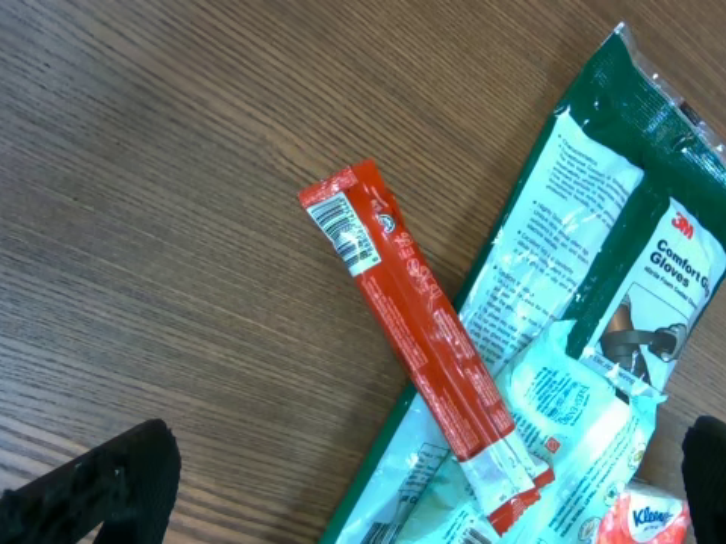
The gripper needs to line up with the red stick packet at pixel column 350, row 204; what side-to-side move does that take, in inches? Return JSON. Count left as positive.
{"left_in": 1.3}
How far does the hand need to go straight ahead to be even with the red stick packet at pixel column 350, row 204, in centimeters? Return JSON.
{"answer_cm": 11.3}
